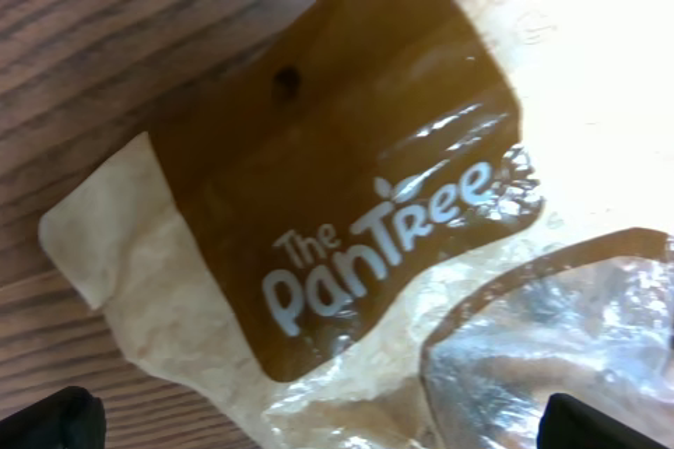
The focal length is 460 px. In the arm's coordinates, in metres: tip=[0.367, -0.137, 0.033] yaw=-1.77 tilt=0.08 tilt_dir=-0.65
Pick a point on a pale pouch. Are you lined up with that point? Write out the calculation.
Pale pouch: pixel (369, 251)
Where the gripper would land: (312, 387)
Gap right in the picture ≈ 0.012 m
Gap up in the picture ≈ 0.033 m
Picture right, in the arm's axes = (cos(yaw), sin(yaw)) = (cos(-1.77), sin(-1.77)) = (-0.198, -0.980)
Picture up, in the arm's axes = (-sin(yaw), cos(yaw)) = (0.980, -0.198)
Move = gap right × picture right + gap up × picture up = 0.012 × (-0.198, -0.980) + 0.033 × (0.980, -0.198) = (0.030, -0.018) m
Target = tip + move = (0.367, -0.137) + (0.030, -0.018) = (0.397, -0.155) m
Length of the move = √(0.030² + (-0.018)²) = 0.035 m
Lined up (within 0.02 m)? 0.035 ≥ 0.02, so no
